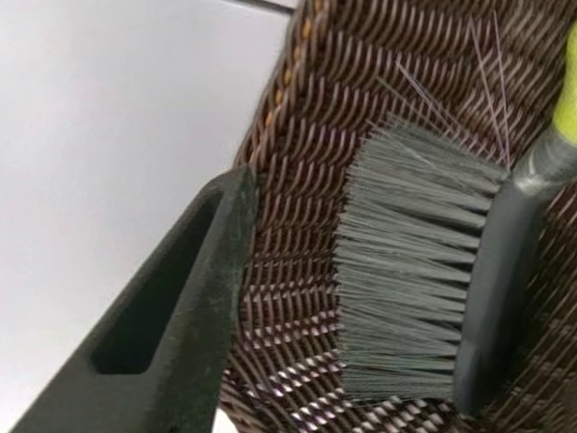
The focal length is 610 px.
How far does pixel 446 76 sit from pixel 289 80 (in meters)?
0.083

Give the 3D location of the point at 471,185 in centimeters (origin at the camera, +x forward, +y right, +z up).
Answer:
(21.5, 6.8, 1.2)

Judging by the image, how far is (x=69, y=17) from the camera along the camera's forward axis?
20.4 centimetres

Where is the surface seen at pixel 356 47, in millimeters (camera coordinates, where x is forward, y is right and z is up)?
(254, 29, 72)

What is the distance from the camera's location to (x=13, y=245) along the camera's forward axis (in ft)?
0.814

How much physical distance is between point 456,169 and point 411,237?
3.3 centimetres

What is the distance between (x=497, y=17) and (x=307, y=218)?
0.444ft

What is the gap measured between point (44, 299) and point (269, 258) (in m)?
0.101

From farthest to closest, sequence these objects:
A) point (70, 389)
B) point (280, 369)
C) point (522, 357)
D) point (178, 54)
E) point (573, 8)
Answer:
1. point (280, 369)
2. point (522, 357)
3. point (573, 8)
4. point (178, 54)
5. point (70, 389)

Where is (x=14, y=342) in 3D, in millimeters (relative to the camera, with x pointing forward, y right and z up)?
(279, -113, -53)

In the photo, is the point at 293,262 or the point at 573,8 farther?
the point at 293,262

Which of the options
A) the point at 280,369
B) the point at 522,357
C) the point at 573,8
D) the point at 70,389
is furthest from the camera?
the point at 280,369

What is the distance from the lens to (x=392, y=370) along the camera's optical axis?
0.891ft

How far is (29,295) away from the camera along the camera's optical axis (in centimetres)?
26.7

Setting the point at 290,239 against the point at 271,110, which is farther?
the point at 290,239

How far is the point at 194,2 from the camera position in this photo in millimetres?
221

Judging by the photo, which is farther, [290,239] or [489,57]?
[290,239]

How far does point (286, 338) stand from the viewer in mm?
324

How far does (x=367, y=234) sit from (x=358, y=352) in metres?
0.063

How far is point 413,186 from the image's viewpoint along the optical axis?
8.85 inches

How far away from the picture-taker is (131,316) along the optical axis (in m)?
0.096

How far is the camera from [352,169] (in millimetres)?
238

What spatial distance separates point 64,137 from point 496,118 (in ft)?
0.628
